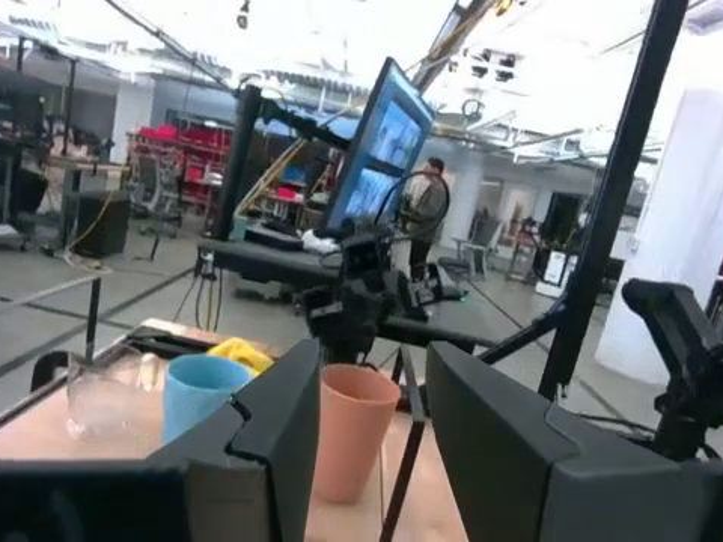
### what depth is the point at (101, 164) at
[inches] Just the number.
178.2

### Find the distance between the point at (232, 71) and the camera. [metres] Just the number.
5.203

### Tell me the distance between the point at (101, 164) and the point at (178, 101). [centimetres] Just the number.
118.1

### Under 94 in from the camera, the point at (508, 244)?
no

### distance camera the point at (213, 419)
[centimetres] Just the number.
6.8

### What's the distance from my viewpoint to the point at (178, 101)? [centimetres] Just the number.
520.6

